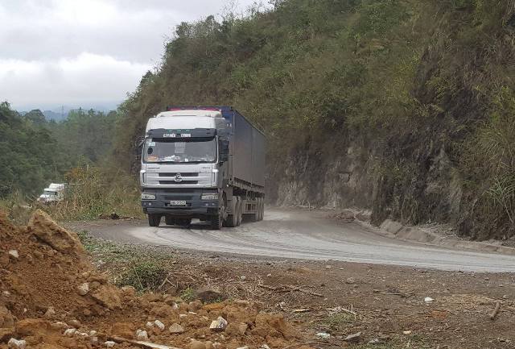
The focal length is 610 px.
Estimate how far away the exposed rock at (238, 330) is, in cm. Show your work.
Edge pixels: (225, 329), (248, 328)
Real size ≈ 20.9 cm
Size in the image = √((248 - 225)² + (329 - 328)²) = 23 px
Distance = focal length × real size / size in the image = 610 × 20.9 / 23 = 554.3 cm
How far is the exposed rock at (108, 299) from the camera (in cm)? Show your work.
Edge pixels: (91, 296), (122, 296)
Real size ≈ 30.8 cm
Size in the image = 122 - 91 = 31 px
Distance = focal length × real size / size in the image = 610 × 30.8 / 31 = 606.1 cm
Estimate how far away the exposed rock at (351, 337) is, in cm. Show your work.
Edge pixels: (343, 340), (361, 335)
Real size ≈ 18.0 cm
Size in the image = √((361 - 343)² + (340 - 335)²) = 19 px
Distance = focal length × real size / size in the image = 610 × 18.0 / 19 = 577.9 cm
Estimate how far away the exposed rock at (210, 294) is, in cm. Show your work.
Edge pixels: (196, 297), (223, 294)
Real size ≈ 33.3 cm
Size in the image = √((223 - 196)² + (297 - 294)²) = 27 px
Distance = focal length × real size / size in the image = 610 × 33.3 / 27 = 752.3 cm
